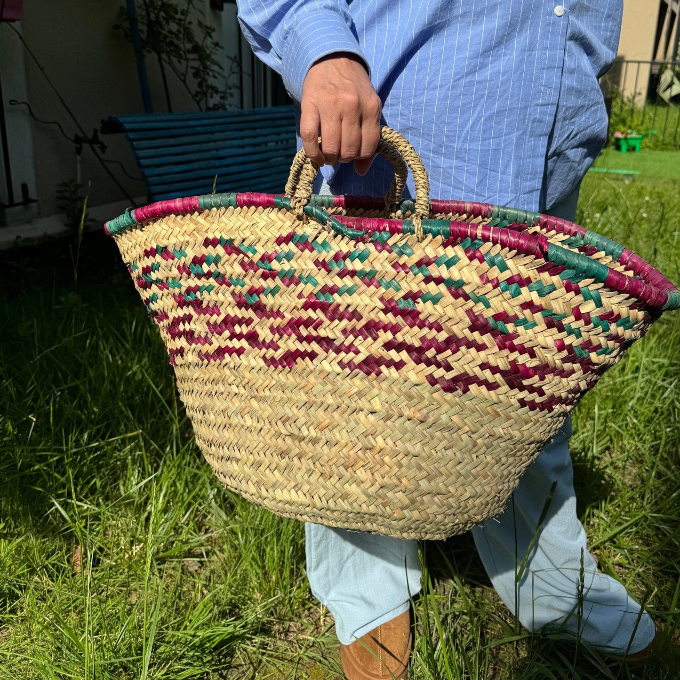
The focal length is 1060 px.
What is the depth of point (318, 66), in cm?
115.4
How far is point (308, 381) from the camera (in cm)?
115.6
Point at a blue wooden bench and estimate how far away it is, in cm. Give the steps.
Location: (210, 150)
Endpoints: (101, 131), (294, 150)
Size in the image = √((294 - 101)² + (150 - 131)²) = 194 px
Actual size ≈ 51.6 cm
Distance = focal length × actual size / size in the image = 1060 × 51.6 / 194 = 281.9 cm
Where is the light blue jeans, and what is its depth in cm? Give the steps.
Location: (502, 548)
Endpoints: (308, 568), (591, 555)
Size in the image = √((591 - 308)² + (568 - 555)²) = 283 px
Actual size ≈ 40.8 cm
Distance = focal length × actual size / size in the image = 1060 × 40.8 / 283 = 152.8 cm
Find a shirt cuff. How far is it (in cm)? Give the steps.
Location: (316, 47)
Endpoints: (283, 77), (345, 19)
Size in the image = √((345 - 283)² + (77 - 19)²) = 85 px
Actual size ≈ 9.5 cm
Distance = focal length × actual size / size in the image = 1060 × 9.5 / 85 = 118.5 cm
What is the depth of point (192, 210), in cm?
117.5
